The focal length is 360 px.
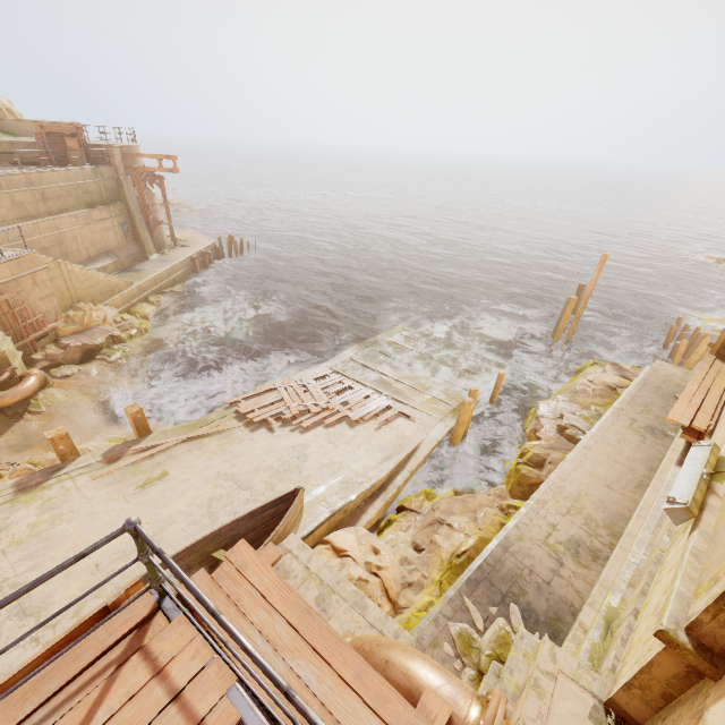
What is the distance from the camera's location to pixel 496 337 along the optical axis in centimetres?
2247

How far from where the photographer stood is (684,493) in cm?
406

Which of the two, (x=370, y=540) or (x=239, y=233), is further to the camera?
(x=239, y=233)

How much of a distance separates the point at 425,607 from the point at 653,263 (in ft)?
170

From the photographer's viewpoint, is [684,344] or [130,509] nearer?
[130,509]

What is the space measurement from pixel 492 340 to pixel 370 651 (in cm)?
2076

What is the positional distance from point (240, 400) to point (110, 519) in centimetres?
568

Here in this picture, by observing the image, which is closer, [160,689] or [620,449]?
[160,689]

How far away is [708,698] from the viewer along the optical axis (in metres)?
2.71

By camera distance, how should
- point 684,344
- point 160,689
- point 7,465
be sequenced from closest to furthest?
1. point 160,689
2. point 7,465
3. point 684,344

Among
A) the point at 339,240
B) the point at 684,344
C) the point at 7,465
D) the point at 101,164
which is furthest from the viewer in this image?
the point at 339,240

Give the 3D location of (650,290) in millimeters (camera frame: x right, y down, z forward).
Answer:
(27041, -6747, 34000)

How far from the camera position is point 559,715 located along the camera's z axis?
3.69 m

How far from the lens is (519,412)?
55.5ft

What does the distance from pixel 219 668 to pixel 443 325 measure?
71.9 feet

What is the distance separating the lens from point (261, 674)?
2.53 metres

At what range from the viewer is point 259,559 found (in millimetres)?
3221

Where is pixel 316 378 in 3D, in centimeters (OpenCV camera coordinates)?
(-203, 73, 1602)

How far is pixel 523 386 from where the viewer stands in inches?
743

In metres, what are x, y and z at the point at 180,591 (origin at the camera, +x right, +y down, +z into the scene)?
(-1.22, 1.54, 2.43)

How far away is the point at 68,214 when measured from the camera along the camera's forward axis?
64.8ft

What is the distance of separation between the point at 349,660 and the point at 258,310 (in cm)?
2314

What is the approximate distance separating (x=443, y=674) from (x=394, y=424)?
11.1 metres
